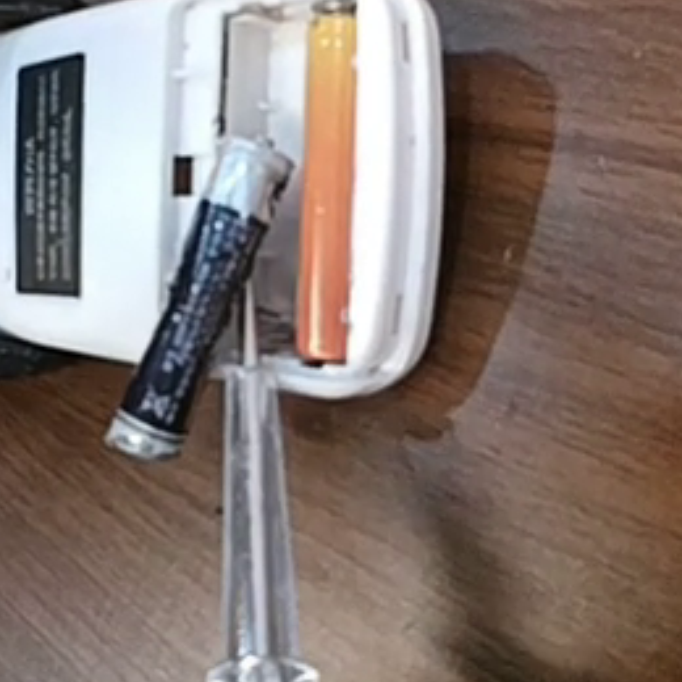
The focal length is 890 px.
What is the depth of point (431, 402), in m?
0.111
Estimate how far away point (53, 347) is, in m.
0.144
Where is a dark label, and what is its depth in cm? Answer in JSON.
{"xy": [53, 85], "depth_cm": 13.1}
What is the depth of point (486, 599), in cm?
10.1
